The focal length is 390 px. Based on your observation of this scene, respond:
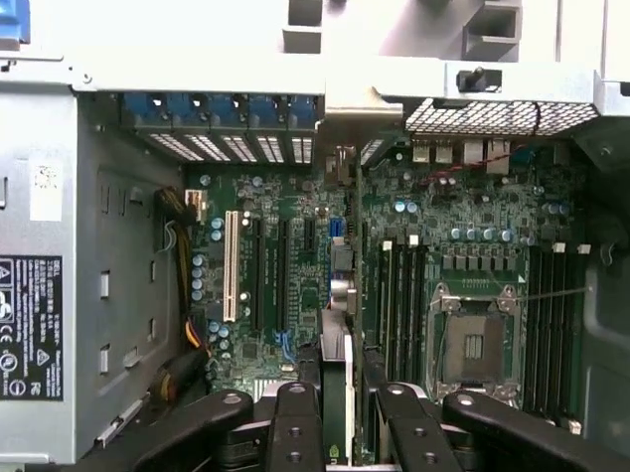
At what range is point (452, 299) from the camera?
31.3 centimetres

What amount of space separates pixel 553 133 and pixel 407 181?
0.107 m

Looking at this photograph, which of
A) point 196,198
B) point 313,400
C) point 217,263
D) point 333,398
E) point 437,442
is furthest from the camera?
point 217,263

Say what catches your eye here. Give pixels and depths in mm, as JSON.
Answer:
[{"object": "gpu", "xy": [335, 380], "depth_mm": 132}, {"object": "motherboard", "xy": [296, 286], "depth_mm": 315}, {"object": "black label", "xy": [27, 326], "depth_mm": 169}]

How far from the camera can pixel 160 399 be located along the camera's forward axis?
24.8 centimetres

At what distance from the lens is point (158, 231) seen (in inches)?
10.45

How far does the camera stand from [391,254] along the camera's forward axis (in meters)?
0.292

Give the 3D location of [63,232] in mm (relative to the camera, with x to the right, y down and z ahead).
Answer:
(-110, -2, 170)

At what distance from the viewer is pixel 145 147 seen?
0.781ft

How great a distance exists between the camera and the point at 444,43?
331mm

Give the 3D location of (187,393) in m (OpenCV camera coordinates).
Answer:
(-0.088, 0.109, 0.267)

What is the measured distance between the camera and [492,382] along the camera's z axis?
12.40 inches

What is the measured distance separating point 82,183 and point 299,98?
0.107m

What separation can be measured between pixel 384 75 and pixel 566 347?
281 millimetres

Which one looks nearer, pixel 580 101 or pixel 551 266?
pixel 580 101

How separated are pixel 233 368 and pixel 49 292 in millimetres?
175

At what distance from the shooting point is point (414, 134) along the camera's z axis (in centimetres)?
28.5

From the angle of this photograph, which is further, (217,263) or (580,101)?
(217,263)
